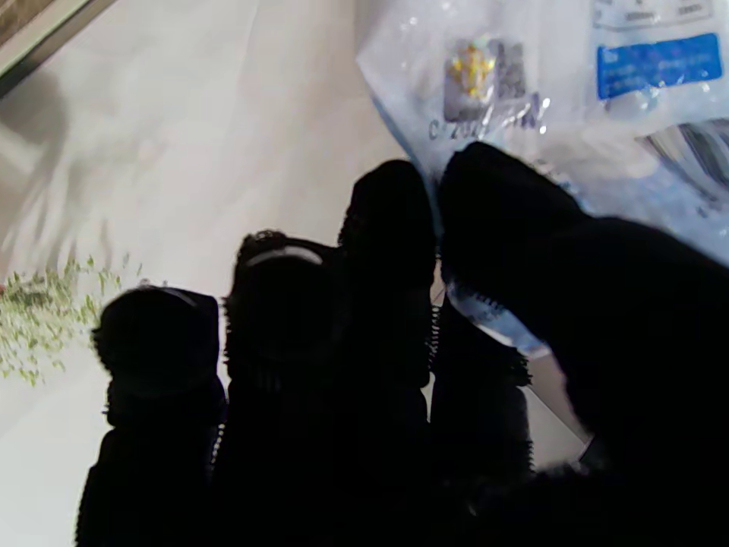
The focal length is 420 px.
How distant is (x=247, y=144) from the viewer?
0.61m

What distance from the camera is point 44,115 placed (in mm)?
517

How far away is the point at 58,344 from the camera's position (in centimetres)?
55.2

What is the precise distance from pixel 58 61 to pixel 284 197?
0.32 meters

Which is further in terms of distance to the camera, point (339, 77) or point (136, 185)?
point (339, 77)

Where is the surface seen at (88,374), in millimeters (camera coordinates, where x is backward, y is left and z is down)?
(-568, 377, 137)

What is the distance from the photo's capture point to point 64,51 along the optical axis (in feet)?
1.70

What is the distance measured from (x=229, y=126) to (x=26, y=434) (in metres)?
0.50

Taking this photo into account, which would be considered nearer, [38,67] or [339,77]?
[38,67]

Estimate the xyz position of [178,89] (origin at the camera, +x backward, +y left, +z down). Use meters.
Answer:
(-0.571, 0.255, -0.254)

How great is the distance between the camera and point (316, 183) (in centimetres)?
64.9

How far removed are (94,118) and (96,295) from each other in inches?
9.13

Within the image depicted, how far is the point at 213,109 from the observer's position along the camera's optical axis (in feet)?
1.93

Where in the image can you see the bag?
(601,107)

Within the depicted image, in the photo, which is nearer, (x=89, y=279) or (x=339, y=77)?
(x=89, y=279)

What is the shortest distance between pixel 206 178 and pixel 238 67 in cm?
16.5

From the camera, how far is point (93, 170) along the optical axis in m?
0.55

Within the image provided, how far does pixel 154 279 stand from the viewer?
590 mm
